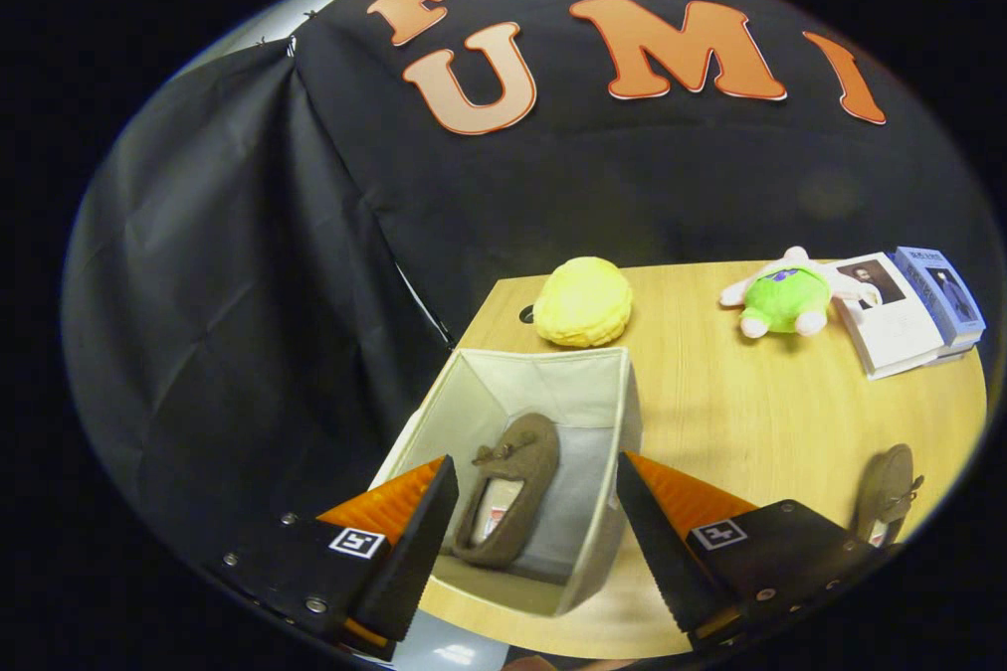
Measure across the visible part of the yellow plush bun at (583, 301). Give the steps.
Real size ~ 14.6 cm
Edge pixels: (535, 301), (631, 301)
Apparent size = 631 - 535 = 96 px
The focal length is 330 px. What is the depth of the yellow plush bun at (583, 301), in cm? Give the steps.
Depth = focal length * real size / apparent size = 330 * 14.6 / 96 = 50.2 cm
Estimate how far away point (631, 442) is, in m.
0.273
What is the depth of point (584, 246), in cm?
73.5
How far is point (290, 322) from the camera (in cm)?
62.5
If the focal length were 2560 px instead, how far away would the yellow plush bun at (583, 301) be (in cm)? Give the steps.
Depth = focal length * real size / apparent size = 2560 * 14.6 / 96 = 389.3 cm
